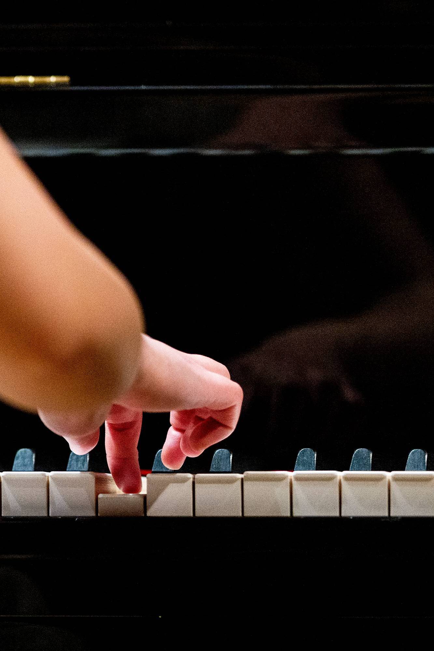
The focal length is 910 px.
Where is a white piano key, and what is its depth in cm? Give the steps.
Pixel: (111, 485)
Edge pixels: (95, 483), (145, 488)
Apparent size = sqrt((145 - 95)^2 + (488 - 483)^2) = 50 px
Actual size ≈ 2.4 cm
Depth = focal length * actual size / apparent size = 910 * 2.4 / 50 = 43.7 cm
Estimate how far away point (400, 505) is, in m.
0.416
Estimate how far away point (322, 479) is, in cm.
41.7
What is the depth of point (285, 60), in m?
0.476
